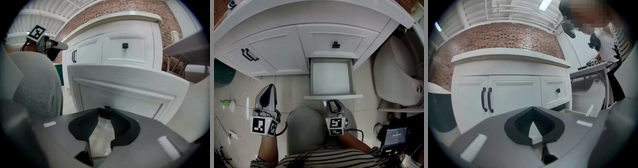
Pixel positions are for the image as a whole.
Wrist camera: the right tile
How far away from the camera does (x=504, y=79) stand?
23.0 cm

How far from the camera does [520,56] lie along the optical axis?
242 millimetres

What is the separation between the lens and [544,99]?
29.0 cm

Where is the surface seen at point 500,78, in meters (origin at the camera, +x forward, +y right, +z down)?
(0.224, -0.161, -0.026)

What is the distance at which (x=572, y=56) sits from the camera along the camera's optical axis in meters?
1.036

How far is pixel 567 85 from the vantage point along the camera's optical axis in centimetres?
38.6

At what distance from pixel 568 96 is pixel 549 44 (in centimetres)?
140.2

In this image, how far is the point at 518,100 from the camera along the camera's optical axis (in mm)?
241

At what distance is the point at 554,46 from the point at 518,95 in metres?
1.585

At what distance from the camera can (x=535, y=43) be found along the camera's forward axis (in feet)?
3.063

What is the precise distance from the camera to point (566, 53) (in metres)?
1.179

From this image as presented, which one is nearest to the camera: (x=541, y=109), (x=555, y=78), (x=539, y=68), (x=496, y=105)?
(x=541, y=109)

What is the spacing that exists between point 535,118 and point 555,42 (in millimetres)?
1919

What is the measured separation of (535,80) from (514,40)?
41.29 inches

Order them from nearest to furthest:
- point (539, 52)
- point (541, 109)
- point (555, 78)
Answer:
point (541, 109)
point (555, 78)
point (539, 52)

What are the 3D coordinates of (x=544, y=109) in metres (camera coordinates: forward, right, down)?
(0.092, 0.023, 0.053)

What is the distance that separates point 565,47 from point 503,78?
1846 mm

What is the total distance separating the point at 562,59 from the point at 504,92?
1.584 feet

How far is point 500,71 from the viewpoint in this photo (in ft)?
0.741

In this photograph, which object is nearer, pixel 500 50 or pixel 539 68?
pixel 500 50

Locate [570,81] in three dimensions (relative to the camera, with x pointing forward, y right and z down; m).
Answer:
(0.408, 0.359, -0.017)

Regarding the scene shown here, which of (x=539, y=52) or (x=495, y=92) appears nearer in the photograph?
(x=495, y=92)

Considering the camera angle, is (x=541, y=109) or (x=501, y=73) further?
(x=501, y=73)
